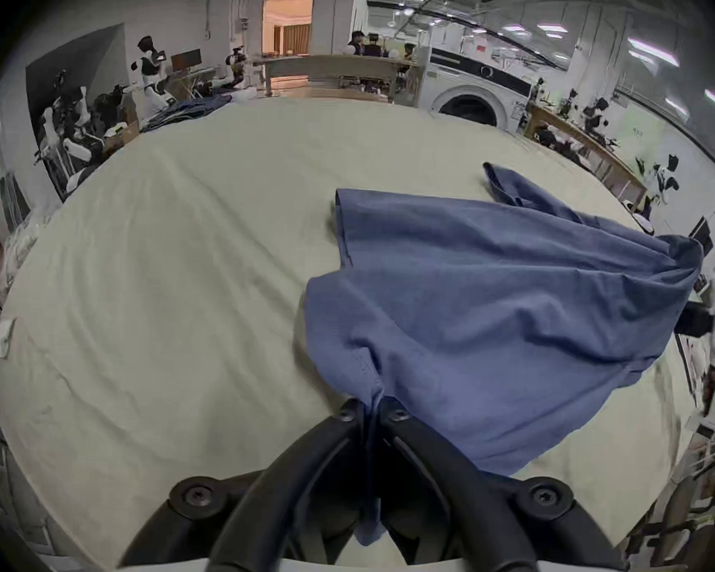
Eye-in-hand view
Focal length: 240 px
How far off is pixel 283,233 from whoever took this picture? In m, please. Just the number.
0.212
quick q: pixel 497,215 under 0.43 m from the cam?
yes
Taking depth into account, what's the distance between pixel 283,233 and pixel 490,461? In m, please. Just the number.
0.249
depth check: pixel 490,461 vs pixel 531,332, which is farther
pixel 531,332
